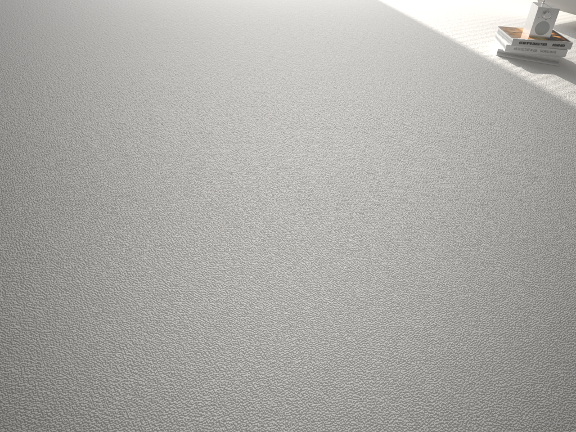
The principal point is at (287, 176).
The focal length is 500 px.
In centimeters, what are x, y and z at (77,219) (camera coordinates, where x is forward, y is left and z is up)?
(109, 46, -10)

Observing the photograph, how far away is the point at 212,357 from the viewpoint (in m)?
0.81

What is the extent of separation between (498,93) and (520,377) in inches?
51.1

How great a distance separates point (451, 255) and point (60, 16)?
82.4 inches

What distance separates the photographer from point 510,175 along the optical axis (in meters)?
1.37

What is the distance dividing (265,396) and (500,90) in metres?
1.56

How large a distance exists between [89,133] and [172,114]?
0.26m

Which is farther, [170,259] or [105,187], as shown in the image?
[105,187]

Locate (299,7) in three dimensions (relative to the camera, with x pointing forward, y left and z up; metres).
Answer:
(2.74, -0.06, 0.93)

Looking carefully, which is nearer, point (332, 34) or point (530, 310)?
point (530, 310)

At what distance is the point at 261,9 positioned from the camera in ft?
8.71

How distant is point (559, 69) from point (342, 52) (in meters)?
0.94

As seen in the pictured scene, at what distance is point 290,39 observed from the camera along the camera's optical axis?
2249 millimetres

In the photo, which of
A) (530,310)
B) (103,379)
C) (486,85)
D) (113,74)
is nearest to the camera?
(103,379)

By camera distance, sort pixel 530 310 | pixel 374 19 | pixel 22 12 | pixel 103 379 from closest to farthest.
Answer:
pixel 103 379
pixel 530 310
pixel 22 12
pixel 374 19

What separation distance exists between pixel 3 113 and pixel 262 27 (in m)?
1.27

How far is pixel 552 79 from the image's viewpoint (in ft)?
6.66

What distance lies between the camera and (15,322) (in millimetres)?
849

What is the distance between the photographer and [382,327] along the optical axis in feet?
2.92

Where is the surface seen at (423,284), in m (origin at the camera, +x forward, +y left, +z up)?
(0.99, -0.27, -0.22)

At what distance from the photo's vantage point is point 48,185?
1188 millimetres

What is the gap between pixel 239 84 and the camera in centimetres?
178

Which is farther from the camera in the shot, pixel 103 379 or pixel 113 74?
pixel 113 74
